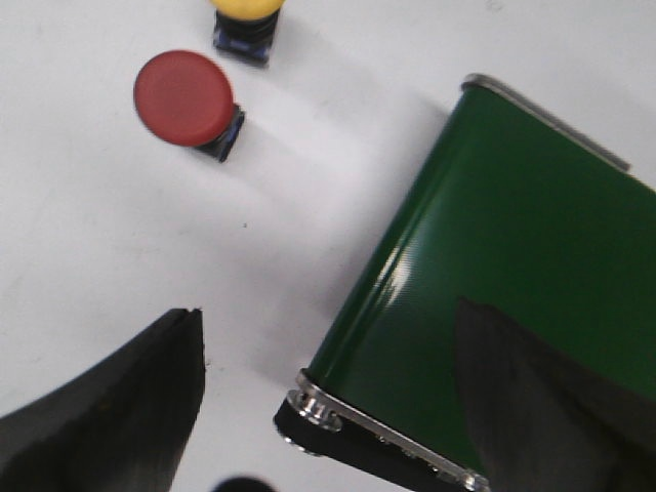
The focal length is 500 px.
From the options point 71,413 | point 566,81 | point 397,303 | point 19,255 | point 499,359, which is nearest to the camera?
point 71,413

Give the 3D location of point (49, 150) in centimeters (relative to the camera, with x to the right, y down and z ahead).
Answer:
(-14.5, -3.8, 26.3)

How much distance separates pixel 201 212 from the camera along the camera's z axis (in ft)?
0.899

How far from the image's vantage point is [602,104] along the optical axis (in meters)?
0.303

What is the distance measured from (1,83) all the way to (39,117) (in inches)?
0.98

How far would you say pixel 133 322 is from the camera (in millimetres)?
270

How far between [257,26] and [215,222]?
105 mm

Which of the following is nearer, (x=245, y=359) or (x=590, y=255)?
(x=590, y=255)

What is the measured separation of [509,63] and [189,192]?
0.651ft

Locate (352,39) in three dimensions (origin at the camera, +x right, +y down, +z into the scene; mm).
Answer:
(13, -104, 284)

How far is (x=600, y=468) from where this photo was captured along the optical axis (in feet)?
0.217

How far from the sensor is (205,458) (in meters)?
0.276

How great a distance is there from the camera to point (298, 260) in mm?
281

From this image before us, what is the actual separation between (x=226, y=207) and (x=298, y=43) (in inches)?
3.92

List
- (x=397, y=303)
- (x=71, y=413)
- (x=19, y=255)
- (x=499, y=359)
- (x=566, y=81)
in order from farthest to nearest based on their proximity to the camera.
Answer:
(x=566, y=81) > (x=19, y=255) > (x=397, y=303) > (x=499, y=359) > (x=71, y=413)

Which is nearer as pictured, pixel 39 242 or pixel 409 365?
pixel 409 365

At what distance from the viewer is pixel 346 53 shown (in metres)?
0.284

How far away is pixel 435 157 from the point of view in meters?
0.225

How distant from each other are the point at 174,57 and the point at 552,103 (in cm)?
21.8

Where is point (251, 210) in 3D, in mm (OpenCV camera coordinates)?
(-43, -7, 277)

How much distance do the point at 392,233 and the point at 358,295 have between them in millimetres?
31

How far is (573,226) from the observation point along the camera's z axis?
227mm

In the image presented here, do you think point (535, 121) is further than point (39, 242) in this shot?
No
